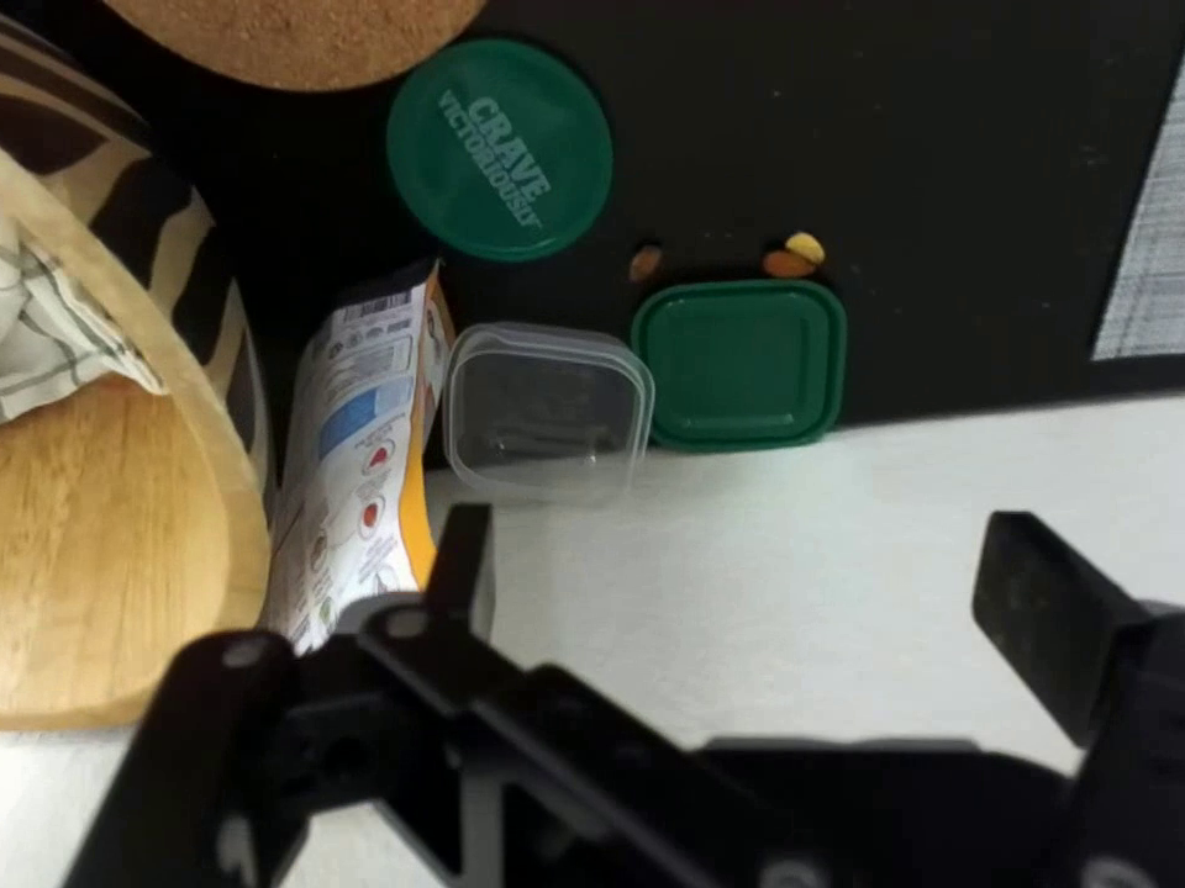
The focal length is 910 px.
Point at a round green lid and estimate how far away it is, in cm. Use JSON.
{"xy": [499, 133], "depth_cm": 35.0}
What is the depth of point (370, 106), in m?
0.351
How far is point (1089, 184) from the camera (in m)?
0.344
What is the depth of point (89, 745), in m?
0.444
